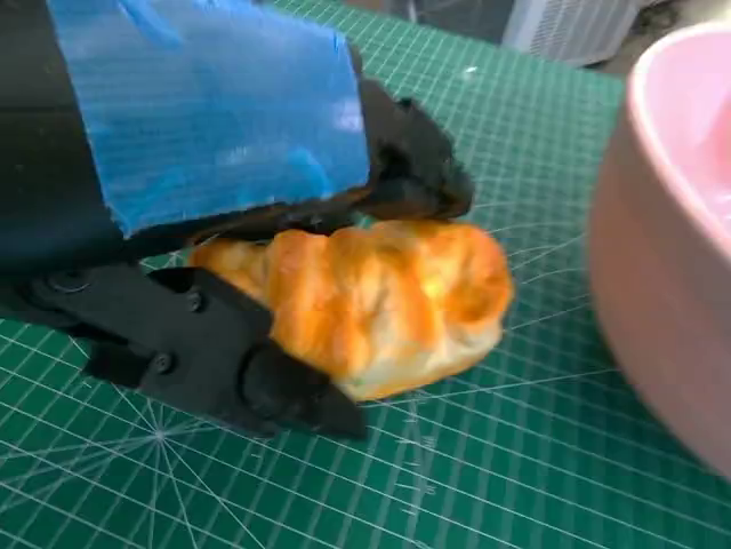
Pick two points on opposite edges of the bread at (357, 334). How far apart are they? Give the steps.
True size ≈ 5.9 cm
Opposite edges: (347, 228), (363, 399)
Size in pixels = √((363 − 347)² + (399 − 228)²) = 172 px
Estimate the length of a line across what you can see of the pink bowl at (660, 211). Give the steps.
True size ≈ 12.0 cm
Opposite edges: (660, 40), (660, 418)
Size in pixels = 418 − 40 = 378 px
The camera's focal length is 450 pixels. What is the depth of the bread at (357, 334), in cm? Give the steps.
Distance from the camera = focal length × true size ÷ size in pixels = 450 × 5.9 ÷ 172 = 15.4 cm
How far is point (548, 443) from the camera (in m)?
0.16
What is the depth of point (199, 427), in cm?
15.0
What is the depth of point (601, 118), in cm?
28.9
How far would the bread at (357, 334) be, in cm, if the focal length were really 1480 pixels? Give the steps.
Distance from the camera = focal length × true size ÷ size in pixels = 1480 × 5.9 ÷ 172 = 50.8 cm
